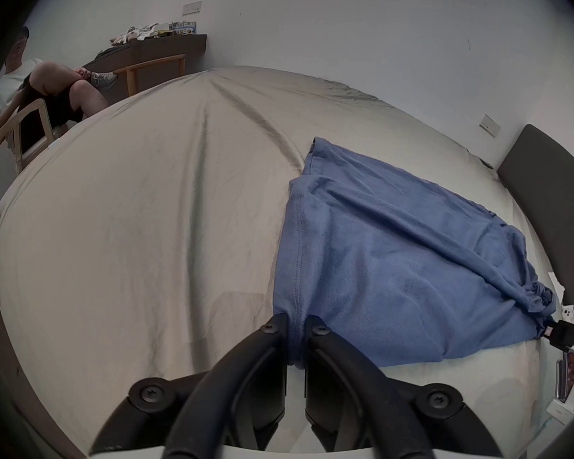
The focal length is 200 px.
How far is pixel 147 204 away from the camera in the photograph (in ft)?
0.622

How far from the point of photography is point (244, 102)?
1.417 feet

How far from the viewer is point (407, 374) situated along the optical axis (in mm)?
121

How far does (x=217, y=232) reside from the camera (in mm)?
184

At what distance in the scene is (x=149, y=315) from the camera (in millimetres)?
124

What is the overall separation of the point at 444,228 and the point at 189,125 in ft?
1.595

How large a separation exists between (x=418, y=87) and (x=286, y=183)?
120.7 centimetres

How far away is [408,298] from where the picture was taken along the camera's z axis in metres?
0.151

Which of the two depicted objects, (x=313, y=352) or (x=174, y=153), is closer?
(x=313, y=352)

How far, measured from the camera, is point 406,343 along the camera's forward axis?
127mm

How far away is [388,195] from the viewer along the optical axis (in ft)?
0.884

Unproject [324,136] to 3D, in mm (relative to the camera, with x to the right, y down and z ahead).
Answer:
(74, -188, 363)

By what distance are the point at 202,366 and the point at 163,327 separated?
42mm

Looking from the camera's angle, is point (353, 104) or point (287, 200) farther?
point (353, 104)

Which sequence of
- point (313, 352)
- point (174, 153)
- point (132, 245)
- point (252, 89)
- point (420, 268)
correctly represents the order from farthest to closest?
1. point (252, 89)
2. point (174, 153)
3. point (420, 268)
4. point (132, 245)
5. point (313, 352)

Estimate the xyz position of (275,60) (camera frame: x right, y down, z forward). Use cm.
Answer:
(-9.2, -105.8, 93.3)

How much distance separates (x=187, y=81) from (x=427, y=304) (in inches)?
38.57

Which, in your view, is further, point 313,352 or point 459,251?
point 459,251

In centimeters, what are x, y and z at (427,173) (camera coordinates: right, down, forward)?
(33.1, -13.5, 37.3)

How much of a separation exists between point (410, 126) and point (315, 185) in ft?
2.540

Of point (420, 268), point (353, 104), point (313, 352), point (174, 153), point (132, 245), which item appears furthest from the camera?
point (353, 104)

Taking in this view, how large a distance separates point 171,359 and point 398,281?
0.673 ft

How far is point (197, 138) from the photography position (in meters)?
0.288
